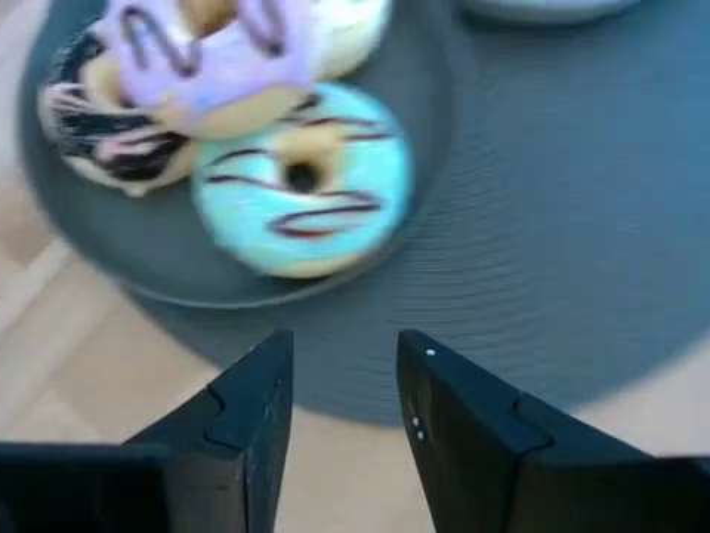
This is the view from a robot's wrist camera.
Should the end effector go left or right so it's aligned with the pink-iced donut at (207,55)?
A: right
B: left

B

The gripper tips — how far from the green donut at (303,176)?
A: 5 cm
B: 9 cm
C: 2 cm
D: 18 cm

B

Do the fingers need to come up or go down in the wrist cam's view to aim at the pink-iced donut at (207,55)?
A: down
B: up

B

From where this photo was taken, how far away is the pink-iced donut at (207,55)?
A: 8 cm
B: 4 cm
C: 15 cm

C

